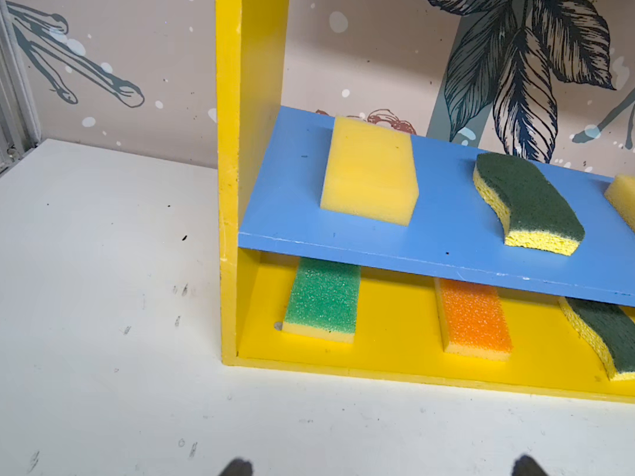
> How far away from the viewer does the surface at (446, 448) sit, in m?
0.324 m
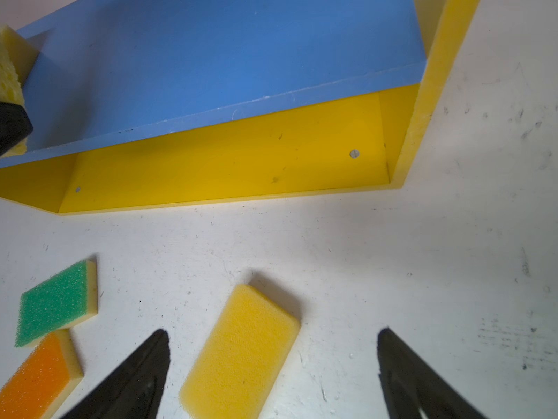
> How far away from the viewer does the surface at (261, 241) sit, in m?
0.266 m
